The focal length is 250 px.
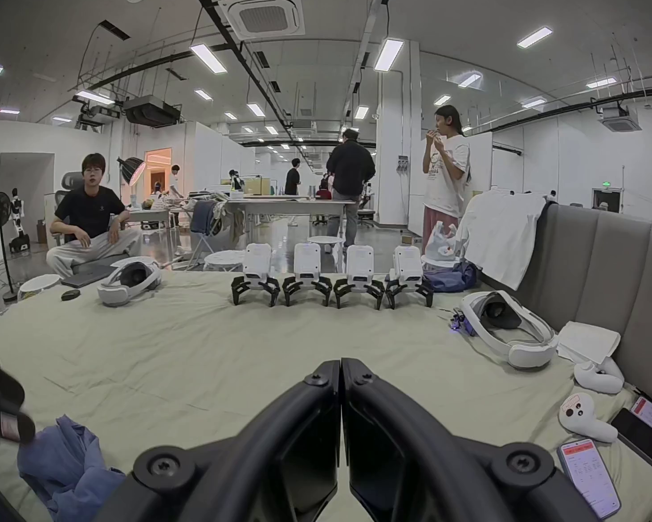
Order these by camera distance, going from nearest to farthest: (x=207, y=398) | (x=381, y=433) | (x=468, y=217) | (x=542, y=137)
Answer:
(x=381, y=433) < (x=207, y=398) < (x=468, y=217) < (x=542, y=137)

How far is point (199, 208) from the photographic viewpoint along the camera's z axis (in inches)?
86.61

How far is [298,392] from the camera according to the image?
3.05 inches

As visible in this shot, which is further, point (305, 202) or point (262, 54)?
point (262, 54)

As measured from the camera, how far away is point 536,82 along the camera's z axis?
4.511m

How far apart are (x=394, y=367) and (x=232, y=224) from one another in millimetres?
2479

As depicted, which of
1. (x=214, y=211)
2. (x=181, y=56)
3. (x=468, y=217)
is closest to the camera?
(x=468, y=217)

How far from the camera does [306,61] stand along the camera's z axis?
553.5cm

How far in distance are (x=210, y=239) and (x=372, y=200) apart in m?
5.099

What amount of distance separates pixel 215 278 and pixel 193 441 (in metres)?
0.801

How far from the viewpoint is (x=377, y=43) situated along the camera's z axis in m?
4.673

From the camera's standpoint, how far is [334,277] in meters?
0.926

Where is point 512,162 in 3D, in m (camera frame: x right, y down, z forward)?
(6.057, -3.215, 6.311)

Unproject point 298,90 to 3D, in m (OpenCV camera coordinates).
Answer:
(-0.966, -5.356, 6.812)

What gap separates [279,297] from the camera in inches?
33.57

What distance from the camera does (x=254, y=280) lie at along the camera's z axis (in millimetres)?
803

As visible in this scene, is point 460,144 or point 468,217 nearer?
point 468,217

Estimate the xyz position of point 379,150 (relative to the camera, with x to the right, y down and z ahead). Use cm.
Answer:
(126.3, -268.9, 564.7)

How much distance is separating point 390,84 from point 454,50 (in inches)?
88.03

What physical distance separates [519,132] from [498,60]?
2605 mm

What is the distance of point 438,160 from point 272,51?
21.367ft

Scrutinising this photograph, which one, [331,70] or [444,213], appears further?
[331,70]

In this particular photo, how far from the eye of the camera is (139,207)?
2417mm
